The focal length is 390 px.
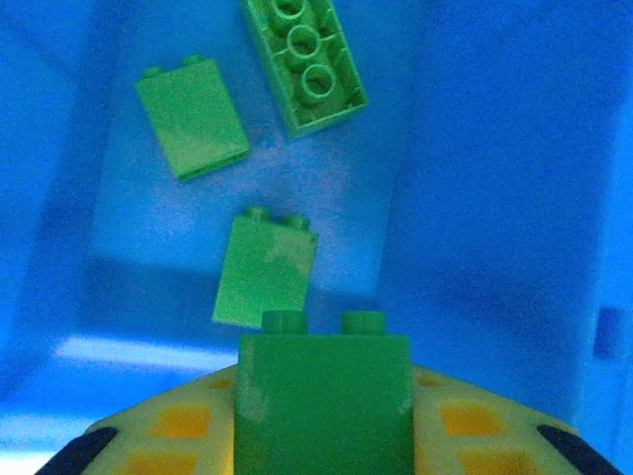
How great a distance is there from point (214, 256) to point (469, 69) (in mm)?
126

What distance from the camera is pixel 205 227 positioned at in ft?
0.545

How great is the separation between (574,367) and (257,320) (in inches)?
3.80

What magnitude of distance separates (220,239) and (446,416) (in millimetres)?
122

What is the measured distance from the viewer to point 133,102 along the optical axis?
0.159 meters

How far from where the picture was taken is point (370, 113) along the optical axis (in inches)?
7.06

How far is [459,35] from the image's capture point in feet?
0.504

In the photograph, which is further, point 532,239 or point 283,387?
point 532,239

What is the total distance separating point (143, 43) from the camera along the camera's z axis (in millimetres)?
158

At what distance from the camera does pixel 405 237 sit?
0.552 ft

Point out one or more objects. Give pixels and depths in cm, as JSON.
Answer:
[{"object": "green studded plastic brick", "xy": [321, 401], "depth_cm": 6.7}]

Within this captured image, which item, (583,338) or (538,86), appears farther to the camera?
(538,86)

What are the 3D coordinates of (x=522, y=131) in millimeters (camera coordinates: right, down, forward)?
(60, -32, 113)

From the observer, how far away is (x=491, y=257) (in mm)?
118

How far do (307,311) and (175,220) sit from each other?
0.229ft

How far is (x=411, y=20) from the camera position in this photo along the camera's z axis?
18.2cm

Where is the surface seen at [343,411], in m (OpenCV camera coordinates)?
(0.004, 0.029, 0.067)

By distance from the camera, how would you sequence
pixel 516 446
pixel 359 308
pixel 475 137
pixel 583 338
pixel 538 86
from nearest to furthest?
pixel 516 446
pixel 583 338
pixel 538 86
pixel 475 137
pixel 359 308
